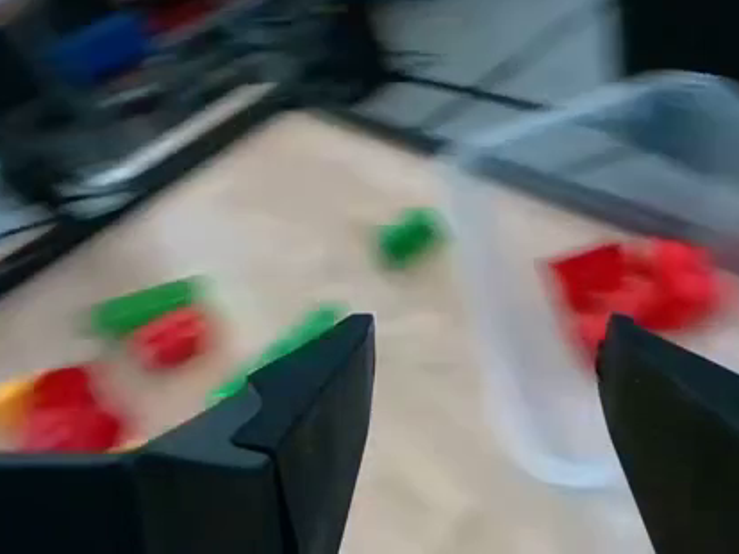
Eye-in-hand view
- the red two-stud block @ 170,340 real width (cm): 4.5
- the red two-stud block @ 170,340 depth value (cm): 52.7
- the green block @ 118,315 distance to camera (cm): 58.2
